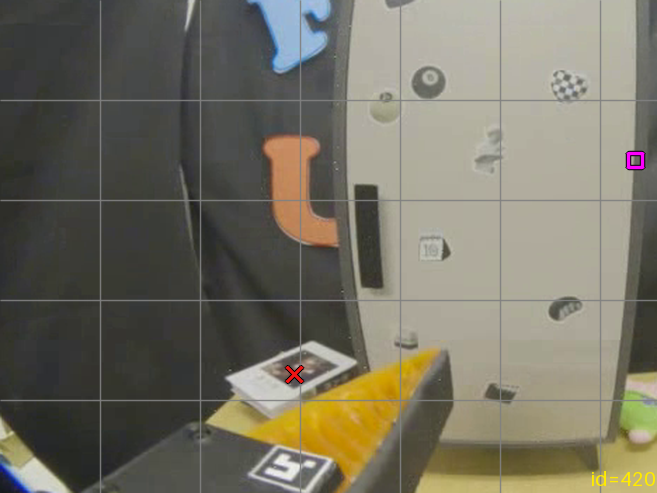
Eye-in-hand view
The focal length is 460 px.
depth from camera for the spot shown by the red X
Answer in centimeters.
approx. 98.7 centimeters
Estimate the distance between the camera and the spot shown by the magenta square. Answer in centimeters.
approx. 42.8 centimeters
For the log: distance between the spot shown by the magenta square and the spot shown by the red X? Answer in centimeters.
approx. 82.8 centimeters
